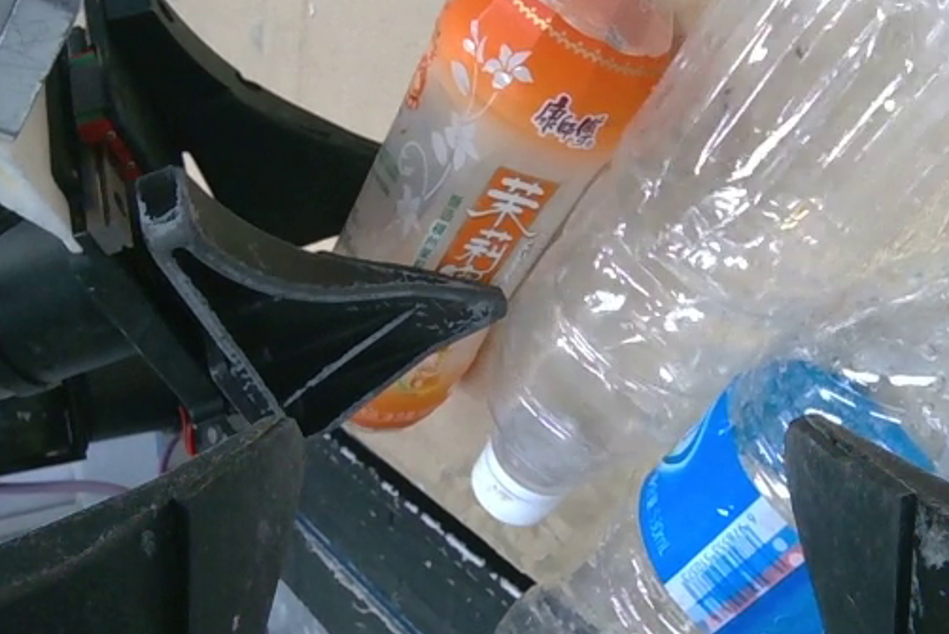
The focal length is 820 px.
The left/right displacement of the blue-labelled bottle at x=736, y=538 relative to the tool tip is 0.040 meters to the right.
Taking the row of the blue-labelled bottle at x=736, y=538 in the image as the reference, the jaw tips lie above it.
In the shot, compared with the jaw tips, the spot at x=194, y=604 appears lower.
